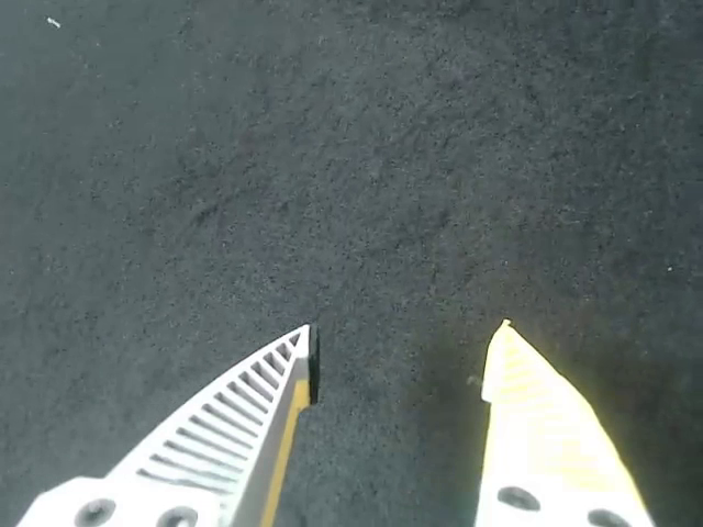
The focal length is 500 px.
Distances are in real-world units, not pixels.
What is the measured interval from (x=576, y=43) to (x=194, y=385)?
0.591ft

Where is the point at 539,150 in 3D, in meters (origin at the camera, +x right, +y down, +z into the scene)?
(0.067, -0.036, 0.169)

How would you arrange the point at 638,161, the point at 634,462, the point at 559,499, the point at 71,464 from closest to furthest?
the point at 559,499
the point at 634,462
the point at 638,161
the point at 71,464

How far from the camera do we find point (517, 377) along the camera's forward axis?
0.102m

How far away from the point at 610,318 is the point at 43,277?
0.210 m

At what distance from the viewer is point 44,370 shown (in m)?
0.194

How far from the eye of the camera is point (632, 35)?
0.564 ft

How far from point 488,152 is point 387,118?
39 mm

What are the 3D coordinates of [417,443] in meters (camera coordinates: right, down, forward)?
(0.024, 0.057, 0.154)

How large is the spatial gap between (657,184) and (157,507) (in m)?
0.163

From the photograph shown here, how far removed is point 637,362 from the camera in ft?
0.477

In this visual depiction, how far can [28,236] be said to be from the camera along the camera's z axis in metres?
0.214

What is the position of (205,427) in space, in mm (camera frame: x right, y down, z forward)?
(-24, 30, 89)

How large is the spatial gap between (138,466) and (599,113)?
0.168 meters

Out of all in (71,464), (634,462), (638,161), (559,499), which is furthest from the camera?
(71,464)

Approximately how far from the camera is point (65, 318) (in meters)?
0.198

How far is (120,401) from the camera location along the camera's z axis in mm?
183

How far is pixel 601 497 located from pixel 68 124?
24.0 cm

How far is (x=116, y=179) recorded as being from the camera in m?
0.210

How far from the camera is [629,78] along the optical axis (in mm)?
168

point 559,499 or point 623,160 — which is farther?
point 623,160

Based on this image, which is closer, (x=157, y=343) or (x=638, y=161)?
(x=638, y=161)
